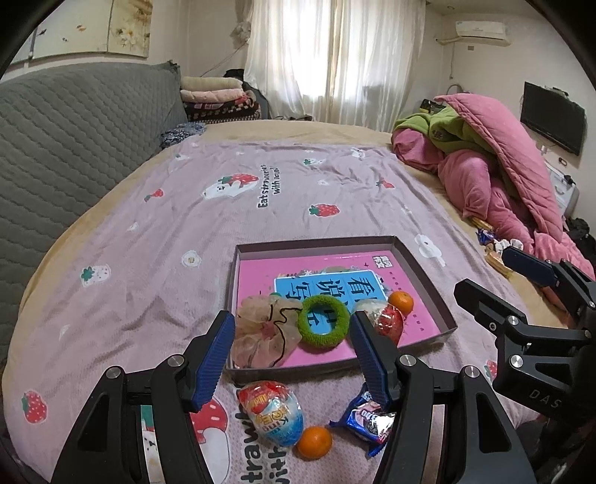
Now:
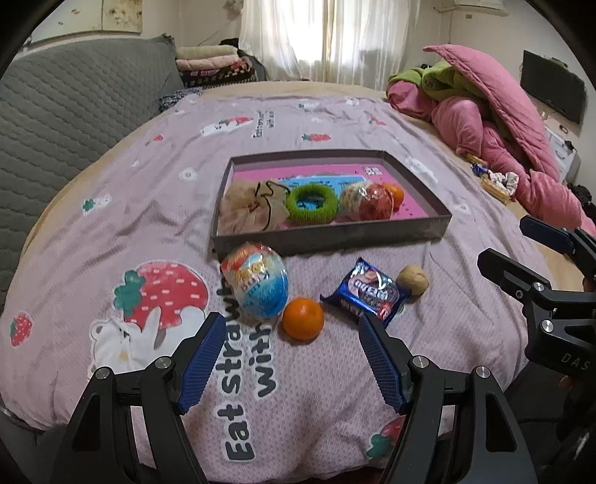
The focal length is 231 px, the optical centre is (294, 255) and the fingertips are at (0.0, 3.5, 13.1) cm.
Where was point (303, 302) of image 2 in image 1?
[316, 432]
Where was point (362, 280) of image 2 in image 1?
[367, 409]
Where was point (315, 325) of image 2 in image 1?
[325, 448]
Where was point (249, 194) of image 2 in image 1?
[262, 319]
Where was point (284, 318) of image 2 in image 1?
[298, 443]
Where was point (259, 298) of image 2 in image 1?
[279, 437]
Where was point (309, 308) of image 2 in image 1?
[320, 437]
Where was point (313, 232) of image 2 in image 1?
[325, 365]
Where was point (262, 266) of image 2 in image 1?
[281, 414]
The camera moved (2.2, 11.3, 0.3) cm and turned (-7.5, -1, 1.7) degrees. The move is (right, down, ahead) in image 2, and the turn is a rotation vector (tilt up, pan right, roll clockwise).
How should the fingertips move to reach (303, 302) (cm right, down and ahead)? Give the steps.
In image 1: (316, 432)
Lens distortion: too large to triangulate
Depth by eye ≈ 19.6 cm
Right of the camera = (x − centre x) × depth / focal length = (303 − 294) × 19.6 / 231 = 0.8 cm
Down from the camera = (y − centre y) × depth / focal length = (302 − 255) × 19.6 / 231 = 4.0 cm
From the fingertips = (right, down, depth) − fingertips = (0.8, 4.0, 19.6) − (0.0, 3.5, 13.1) = (0.8, 0.5, 6.5) cm
Between the fingers? no
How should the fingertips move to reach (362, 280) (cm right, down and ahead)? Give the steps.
In image 1: (367, 409)
Lens distortion: too large to triangulate
Depth by eye ≈ 21.4 cm
Right of the camera ≈ 6.5 cm
Down from the camera ≈ 2.4 cm
From the fingertips = (right, down, depth) − fingertips = (6.5, 2.4, 21.4) − (0.0, 3.5, 13.1) = (6.5, -1.1, 8.3) cm
Between the fingers? no
